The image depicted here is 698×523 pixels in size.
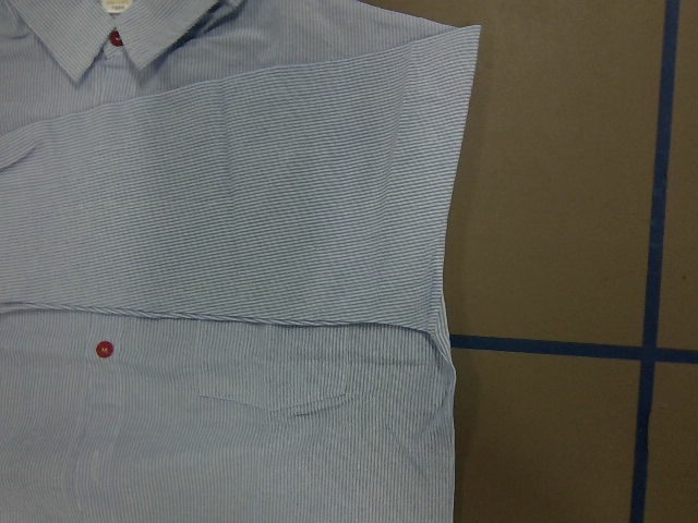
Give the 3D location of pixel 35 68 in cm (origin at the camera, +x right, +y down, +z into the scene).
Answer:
(-24.6, -15.0, 39.2)

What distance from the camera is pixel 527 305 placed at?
367 mm

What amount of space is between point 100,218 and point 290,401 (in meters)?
0.201

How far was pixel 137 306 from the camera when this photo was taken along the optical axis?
14.99 inches

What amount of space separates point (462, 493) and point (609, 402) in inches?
4.88

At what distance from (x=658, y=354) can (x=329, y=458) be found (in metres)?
0.248

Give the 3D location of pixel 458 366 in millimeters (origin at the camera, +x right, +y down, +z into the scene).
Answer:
(79, 78, 369)

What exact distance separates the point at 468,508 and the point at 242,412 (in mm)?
180

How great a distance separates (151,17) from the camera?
38.2 centimetres

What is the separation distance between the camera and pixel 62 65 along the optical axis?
38.5 centimetres

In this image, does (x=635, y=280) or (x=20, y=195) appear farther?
(x=20, y=195)

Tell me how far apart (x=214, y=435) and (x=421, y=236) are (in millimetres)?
212

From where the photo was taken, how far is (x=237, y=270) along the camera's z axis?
37.6cm

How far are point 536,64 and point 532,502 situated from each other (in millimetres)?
319

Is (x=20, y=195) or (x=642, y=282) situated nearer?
(x=642, y=282)

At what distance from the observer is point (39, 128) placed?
38.8 cm

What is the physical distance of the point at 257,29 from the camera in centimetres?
38.2

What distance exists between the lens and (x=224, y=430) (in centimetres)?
37.5

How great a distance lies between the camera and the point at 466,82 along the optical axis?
363 millimetres

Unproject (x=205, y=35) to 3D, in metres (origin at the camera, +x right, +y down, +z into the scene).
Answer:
(-0.111, -0.173, 0.387)
